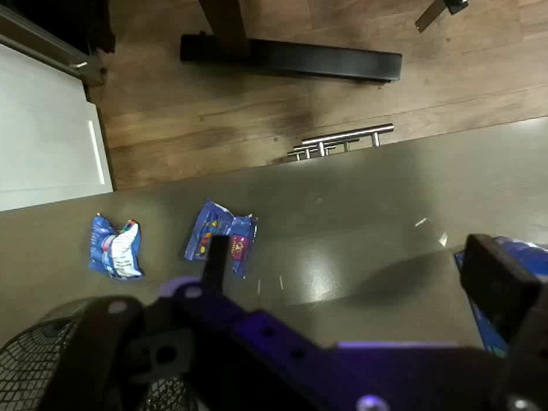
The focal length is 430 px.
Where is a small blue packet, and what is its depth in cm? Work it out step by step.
Pixel: (116, 245)
Edges: (90, 245), (138, 249)
Apparent size = √((138 - 90)² + (249 - 245)²) = 48 px
Actual size ≈ 5.1 cm
Distance = focal length · actual size / apparent size = 430 · 5.1 / 48 = 45.7 cm
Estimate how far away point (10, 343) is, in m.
0.48
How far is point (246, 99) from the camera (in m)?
1.34
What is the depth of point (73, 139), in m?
1.16
